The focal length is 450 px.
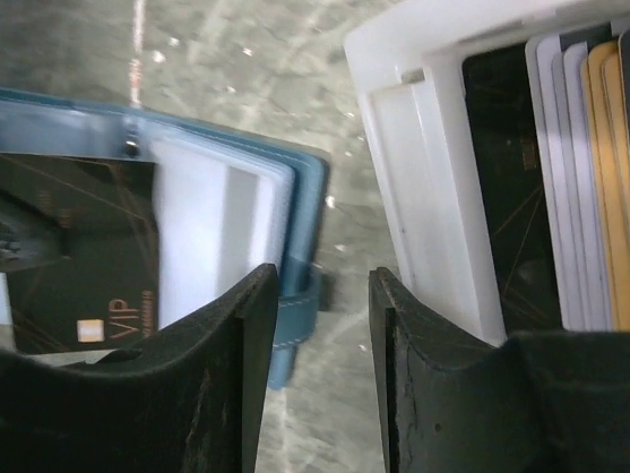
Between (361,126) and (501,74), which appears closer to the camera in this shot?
(501,74)

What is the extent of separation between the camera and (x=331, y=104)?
0.147 meters

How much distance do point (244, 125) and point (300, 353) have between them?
0.315ft

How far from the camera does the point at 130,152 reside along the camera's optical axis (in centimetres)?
17.4

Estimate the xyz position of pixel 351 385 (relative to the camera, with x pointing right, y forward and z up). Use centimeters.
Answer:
(1.5, 18.7, -6.2)

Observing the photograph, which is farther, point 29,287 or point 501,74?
point 29,287

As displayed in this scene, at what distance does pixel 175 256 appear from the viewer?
0.585ft

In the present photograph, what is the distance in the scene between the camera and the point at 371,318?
145mm

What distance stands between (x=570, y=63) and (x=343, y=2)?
69 millimetres

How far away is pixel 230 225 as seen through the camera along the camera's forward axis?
16.4 centimetres

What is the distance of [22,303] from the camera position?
17.6cm

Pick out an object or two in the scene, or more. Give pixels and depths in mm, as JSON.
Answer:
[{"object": "white tray", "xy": [422, 179], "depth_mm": 106}, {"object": "holder", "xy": [213, 213], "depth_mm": 165}]

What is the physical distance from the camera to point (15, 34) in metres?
0.178

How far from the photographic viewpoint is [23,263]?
0.162m

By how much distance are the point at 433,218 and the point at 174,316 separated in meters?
0.125

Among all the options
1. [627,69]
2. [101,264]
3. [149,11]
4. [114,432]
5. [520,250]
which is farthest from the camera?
[101,264]

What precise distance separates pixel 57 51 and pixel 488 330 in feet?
0.605

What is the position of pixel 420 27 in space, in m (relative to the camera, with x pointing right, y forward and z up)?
(0.020, 0.084, 0.041)
